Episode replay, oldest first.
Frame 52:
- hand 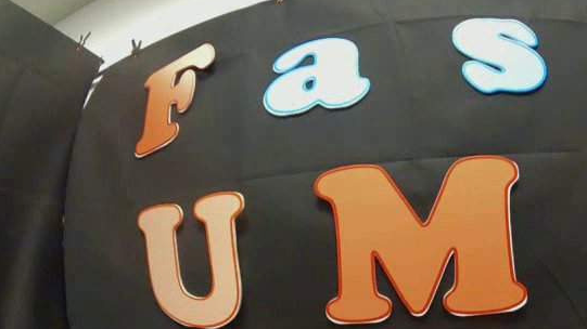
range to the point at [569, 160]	53 centimetres
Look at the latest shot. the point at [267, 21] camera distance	93 centimetres
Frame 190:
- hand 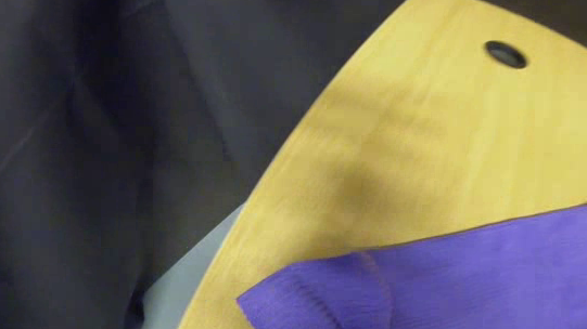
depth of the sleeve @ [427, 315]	18 centimetres
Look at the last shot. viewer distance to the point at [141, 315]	85 centimetres
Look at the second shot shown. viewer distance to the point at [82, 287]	52 centimetres
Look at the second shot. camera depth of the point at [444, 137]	27 centimetres
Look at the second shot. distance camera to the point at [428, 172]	25 centimetres
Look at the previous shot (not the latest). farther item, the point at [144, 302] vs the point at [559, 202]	the point at [144, 302]
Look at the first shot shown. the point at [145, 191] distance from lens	87 centimetres
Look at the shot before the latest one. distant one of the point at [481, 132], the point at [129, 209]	the point at [129, 209]
